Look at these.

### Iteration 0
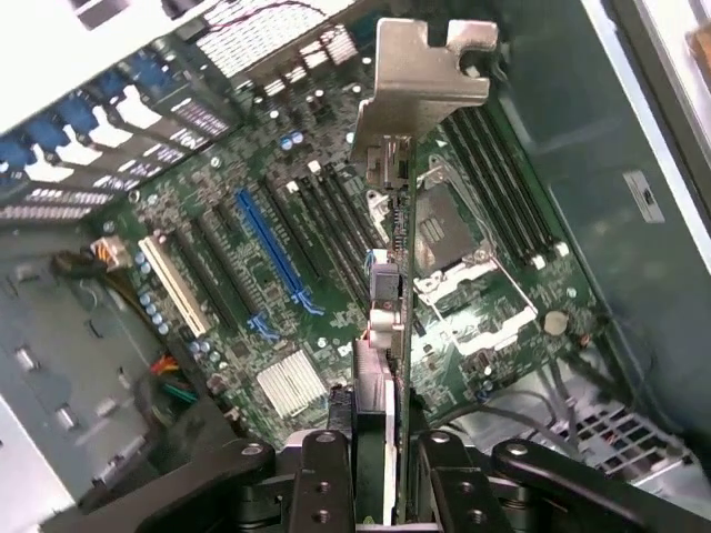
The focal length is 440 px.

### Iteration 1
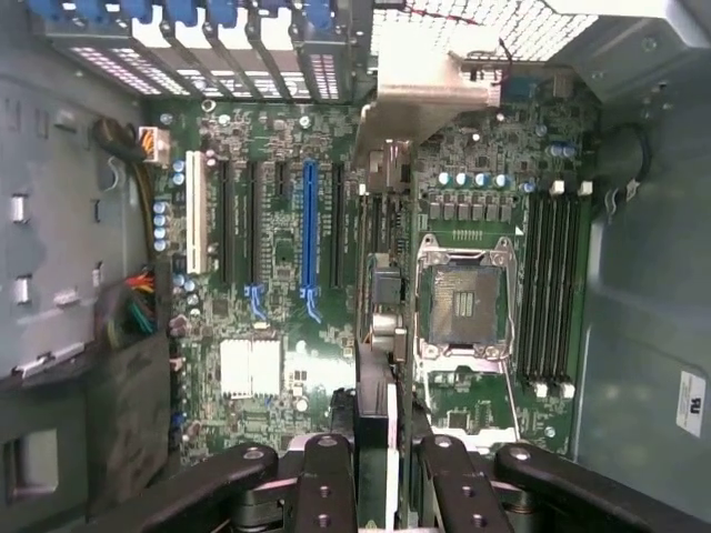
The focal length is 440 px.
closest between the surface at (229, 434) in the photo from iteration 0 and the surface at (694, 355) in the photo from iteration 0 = the surface at (694, 355) in the photo from iteration 0
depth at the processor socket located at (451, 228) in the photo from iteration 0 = 0.340 m
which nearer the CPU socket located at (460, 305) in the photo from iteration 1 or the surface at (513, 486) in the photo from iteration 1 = the surface at (513, 486) in the photo from iteration 1
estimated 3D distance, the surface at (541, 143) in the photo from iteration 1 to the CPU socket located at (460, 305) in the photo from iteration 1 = 0.131 m
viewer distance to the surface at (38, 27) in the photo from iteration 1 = 0.204 m
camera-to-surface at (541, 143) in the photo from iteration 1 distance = 0.314 m
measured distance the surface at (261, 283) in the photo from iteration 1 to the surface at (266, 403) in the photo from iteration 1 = 0.092 m
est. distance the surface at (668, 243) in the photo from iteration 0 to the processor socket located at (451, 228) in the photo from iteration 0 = 0.146 m
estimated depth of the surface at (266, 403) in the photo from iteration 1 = 0.332 m
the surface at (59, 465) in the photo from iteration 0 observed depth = 0.218 m
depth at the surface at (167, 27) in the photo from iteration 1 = 0.202 m
